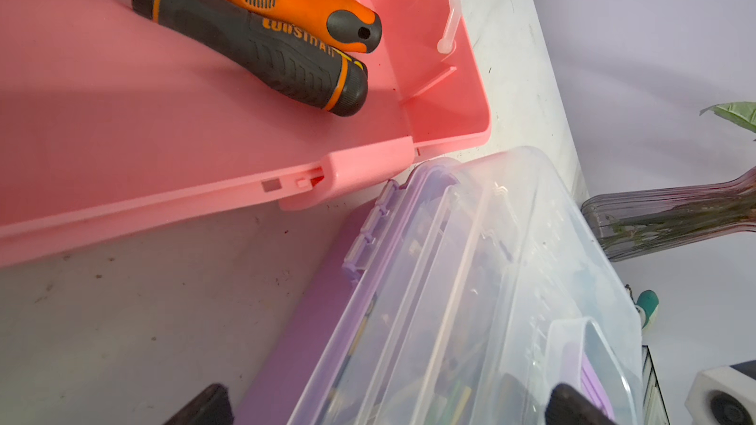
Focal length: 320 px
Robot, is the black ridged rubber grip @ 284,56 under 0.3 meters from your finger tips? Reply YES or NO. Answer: YES
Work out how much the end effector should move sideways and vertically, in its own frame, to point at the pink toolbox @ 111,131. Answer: Move 12 centimeters to the left and 6 centimeters up.
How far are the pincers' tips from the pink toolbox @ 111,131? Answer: I estimate 16 centimeters.
